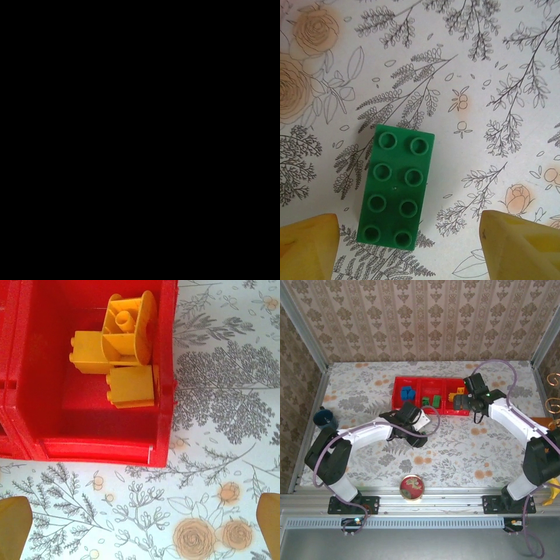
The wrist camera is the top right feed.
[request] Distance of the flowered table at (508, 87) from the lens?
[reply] 144 mm
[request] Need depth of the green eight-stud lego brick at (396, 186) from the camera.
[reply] 118 mm
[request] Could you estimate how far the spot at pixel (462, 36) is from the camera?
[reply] 141 mm
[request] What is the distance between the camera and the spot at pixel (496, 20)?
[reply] 143 mm
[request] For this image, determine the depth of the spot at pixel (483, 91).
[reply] 142 mm
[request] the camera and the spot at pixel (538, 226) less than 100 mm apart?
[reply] yes
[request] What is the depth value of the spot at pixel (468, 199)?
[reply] 142 mm
